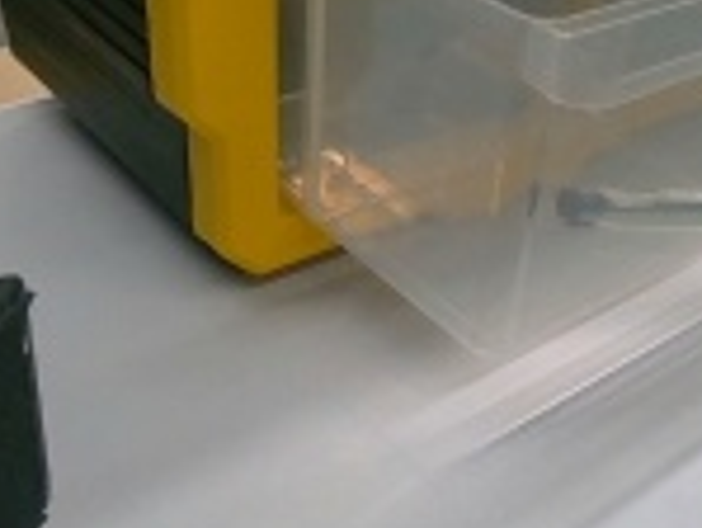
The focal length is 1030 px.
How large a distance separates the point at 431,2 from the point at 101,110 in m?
0.14

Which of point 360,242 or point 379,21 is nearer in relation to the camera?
point 379,21

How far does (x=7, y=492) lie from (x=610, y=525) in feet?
0.54

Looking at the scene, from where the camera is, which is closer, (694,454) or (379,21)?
(379,21)

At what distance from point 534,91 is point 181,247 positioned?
0.480 ft

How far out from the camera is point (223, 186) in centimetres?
25.4

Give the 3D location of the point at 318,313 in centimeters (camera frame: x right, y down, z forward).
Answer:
(-0.8, 1.3, 27.7)

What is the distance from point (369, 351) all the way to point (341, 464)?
0.134 ft

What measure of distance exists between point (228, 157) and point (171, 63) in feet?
0.09

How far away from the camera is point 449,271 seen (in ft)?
0.73

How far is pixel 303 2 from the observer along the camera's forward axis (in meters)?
0.23

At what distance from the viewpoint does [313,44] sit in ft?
0.76

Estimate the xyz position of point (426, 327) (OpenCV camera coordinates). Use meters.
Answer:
(0.021, 0.017, 0.273)

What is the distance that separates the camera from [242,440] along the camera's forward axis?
0.24 m

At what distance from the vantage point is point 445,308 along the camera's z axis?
230mm

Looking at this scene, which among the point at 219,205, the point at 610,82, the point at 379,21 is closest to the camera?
the point at 610,82

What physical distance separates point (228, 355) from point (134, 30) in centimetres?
8.4

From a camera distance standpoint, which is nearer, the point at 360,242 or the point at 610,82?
the point at 610,82

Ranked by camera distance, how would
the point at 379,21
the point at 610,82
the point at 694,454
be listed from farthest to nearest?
the point at 694,454 > the point at 379,21 > the point at 610,82

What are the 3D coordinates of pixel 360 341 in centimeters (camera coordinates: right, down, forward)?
(0.3, 2.0, 26.8)

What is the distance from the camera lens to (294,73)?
246 millimetres

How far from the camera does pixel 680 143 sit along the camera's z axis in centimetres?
22.4

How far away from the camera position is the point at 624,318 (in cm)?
27.9
